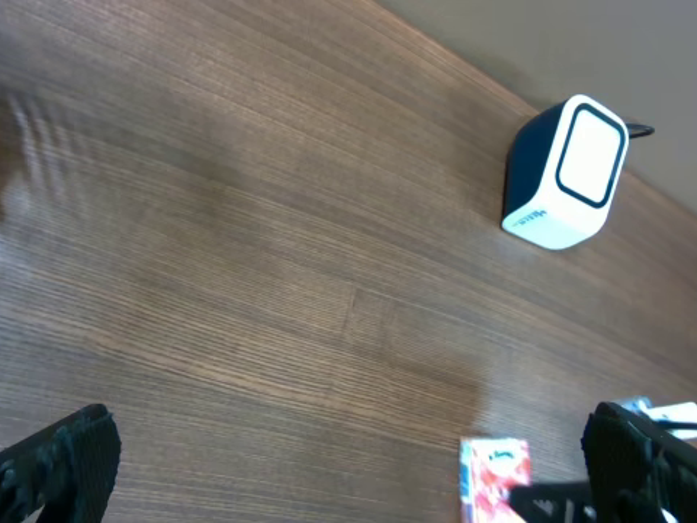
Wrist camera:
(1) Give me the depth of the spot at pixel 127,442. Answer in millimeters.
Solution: 280 mm
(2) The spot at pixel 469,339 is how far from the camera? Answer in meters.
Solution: 0.414 m
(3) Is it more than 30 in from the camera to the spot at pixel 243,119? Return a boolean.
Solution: false
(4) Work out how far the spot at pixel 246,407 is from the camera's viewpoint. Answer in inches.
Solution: 12.4 in
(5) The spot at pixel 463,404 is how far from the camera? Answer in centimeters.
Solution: 39.5 cm
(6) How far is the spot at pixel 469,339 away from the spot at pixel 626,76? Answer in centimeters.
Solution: 31.9 cm
